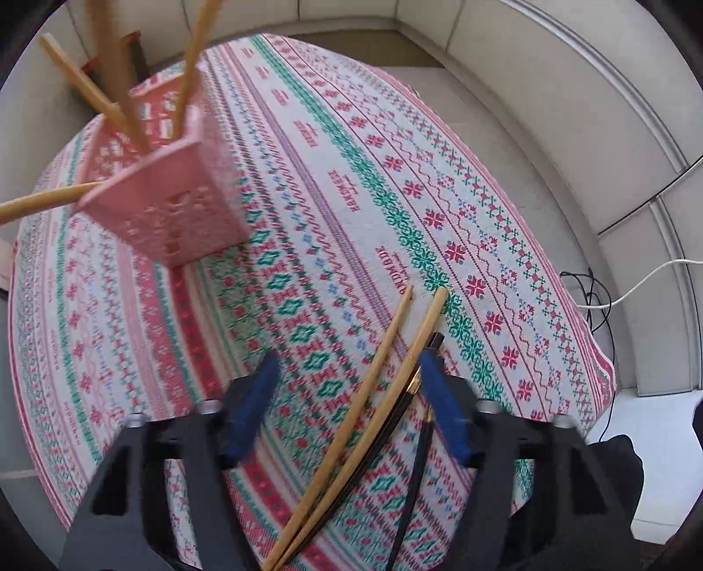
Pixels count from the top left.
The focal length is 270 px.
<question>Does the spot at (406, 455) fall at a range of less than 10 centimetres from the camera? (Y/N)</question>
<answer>N</answer>
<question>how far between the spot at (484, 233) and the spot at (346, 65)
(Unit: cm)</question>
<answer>~26.3 centimetres</answer>
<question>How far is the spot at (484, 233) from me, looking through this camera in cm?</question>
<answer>~18.9 centimetres</answer>
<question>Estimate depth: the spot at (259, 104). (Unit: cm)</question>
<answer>~21.7 centimetres</answer>
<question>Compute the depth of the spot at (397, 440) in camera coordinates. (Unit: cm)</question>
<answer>~14.5 centimetres</answer>
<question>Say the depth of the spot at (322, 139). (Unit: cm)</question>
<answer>~20.4 centimetres</answer>
